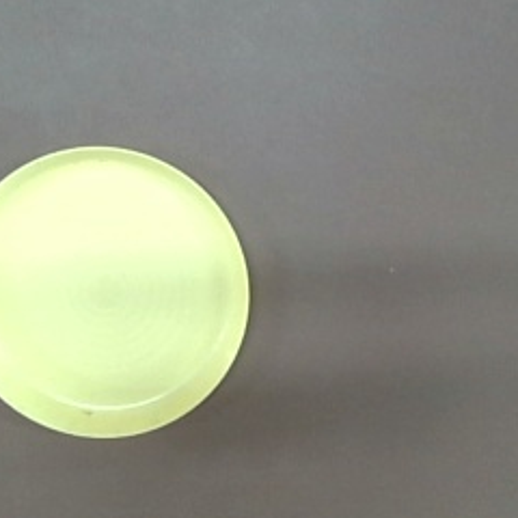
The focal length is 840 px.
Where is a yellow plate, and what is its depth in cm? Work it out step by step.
Location: (102, 273)
Endpoints: (101, 147), (101, 437)
Size in pixels = 437 − 147 = 290 px
Physical size ≈ 18.5 cm
Depth = focal length × physical size / size in pixels = 840 × 18.5 / 290 = 53.6 cm
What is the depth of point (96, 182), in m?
0.522
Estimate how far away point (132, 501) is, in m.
0.563
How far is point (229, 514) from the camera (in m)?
0.565
